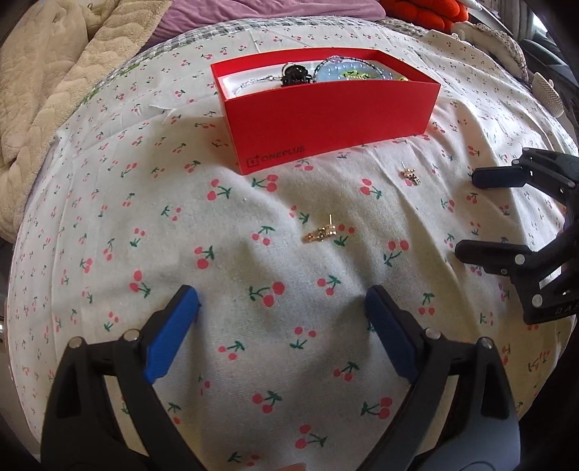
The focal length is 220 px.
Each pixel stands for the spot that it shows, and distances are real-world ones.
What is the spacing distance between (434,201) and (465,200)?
3.7cm

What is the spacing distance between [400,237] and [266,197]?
0.279ft

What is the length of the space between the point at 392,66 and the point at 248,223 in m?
0.212

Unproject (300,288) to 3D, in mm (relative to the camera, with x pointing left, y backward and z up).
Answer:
(-10, -107, -29)

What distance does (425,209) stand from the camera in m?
0.127

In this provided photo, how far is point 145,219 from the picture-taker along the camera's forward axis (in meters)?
0.129

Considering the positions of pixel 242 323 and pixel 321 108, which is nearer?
pixel 242 323

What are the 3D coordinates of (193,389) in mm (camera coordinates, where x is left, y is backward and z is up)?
(41, -80, -76)

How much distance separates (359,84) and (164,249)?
156 millimetres

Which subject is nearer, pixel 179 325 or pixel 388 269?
pixel 179 325

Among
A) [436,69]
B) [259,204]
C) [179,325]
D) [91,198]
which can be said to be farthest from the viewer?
[436,69]

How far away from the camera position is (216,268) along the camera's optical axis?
112 mm

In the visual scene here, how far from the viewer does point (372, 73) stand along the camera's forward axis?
0.508 ft

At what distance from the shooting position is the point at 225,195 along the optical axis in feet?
0.431

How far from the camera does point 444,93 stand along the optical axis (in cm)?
20.9

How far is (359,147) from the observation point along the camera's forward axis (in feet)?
0.499

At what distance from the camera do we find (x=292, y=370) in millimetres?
85

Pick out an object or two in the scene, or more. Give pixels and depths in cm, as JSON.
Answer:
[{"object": "red box", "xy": [336, 116], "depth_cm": 12.9}, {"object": "gold earring", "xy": [321, 232], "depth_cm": 12.4}]
